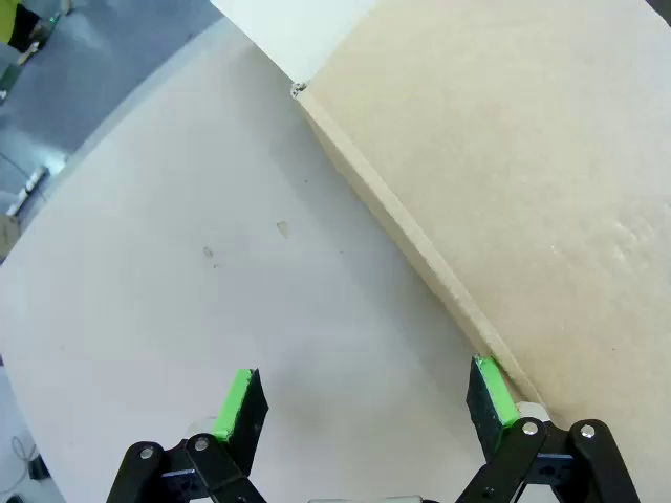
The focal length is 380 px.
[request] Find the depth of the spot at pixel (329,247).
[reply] 252 millimeters.
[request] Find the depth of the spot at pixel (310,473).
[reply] 235 millimeters.
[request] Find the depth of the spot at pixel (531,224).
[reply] 138 millimeters.
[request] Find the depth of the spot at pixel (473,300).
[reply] 151 millimeters.
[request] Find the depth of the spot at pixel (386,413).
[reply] 231 millimeters.
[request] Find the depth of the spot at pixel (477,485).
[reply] 70 millimeters.
